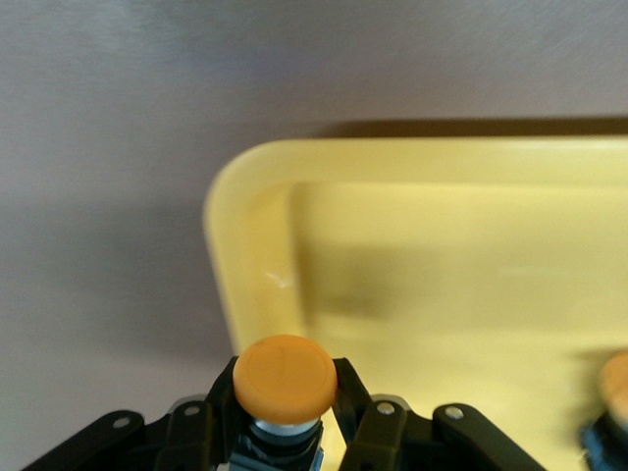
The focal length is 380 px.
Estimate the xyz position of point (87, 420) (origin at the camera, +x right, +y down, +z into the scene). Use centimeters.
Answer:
(-19.3, 15.5, 31.7)

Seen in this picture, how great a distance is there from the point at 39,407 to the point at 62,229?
8.48 inches

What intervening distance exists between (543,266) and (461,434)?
0.305 feet

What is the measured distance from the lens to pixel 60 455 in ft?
0.31

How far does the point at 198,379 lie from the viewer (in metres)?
0.25

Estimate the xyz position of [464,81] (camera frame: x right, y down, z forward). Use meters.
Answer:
(0.051, -0.053, 0.129)

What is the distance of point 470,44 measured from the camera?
12.3 cm

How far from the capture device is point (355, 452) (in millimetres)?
88

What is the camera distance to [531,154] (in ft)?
0.41

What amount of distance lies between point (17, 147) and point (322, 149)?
154mm

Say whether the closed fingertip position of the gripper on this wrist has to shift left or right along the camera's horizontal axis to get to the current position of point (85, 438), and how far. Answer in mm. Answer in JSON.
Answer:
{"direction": "left", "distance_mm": 51}

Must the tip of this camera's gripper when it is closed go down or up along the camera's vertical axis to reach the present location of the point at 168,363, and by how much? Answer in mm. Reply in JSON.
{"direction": "down", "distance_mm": 24}

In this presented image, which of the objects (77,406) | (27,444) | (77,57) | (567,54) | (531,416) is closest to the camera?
(567,54)

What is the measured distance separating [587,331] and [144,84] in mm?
221

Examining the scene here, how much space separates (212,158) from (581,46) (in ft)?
0.45

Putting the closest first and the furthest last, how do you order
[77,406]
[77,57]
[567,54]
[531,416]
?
[567,54], [77,57], [531,416], [77,406]

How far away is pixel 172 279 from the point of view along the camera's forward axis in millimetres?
208

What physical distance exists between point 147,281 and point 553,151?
0.658 ft

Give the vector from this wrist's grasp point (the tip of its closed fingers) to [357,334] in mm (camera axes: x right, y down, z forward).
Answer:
(33, -8, 38)

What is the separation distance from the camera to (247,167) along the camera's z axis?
0.468 ft

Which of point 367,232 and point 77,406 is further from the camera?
point 77,406

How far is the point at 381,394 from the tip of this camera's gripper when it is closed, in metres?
0.05

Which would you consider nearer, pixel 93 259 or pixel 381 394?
pixel 381 394

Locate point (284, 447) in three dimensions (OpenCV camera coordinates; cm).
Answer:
(-1.1, 7.4, 13.2)

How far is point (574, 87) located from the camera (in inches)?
4.86

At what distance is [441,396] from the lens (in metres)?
0.21

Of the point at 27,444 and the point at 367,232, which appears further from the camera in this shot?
the point at 27,444
